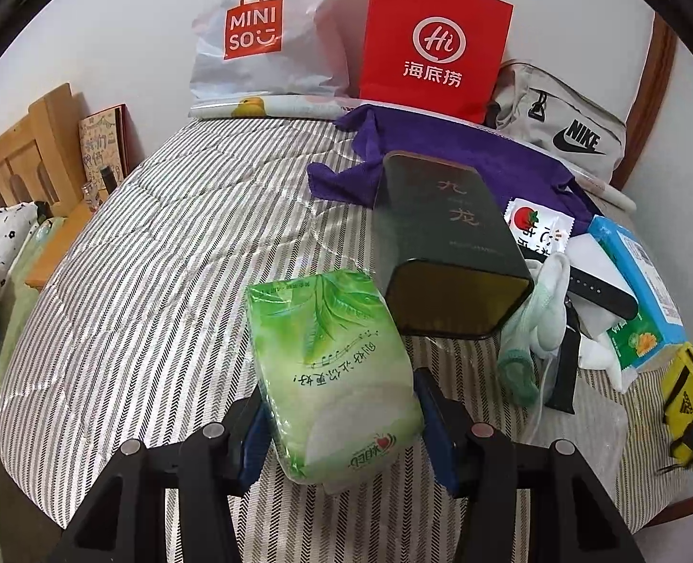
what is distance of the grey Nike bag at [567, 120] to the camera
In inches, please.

approx. 14.2 in

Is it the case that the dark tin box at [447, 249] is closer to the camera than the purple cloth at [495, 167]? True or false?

true

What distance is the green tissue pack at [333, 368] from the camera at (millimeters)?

approx. 96 mm

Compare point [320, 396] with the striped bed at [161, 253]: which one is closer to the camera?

point [320, 396]

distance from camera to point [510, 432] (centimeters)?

approx. 13.7 cm

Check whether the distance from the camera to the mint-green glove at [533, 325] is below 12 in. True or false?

true

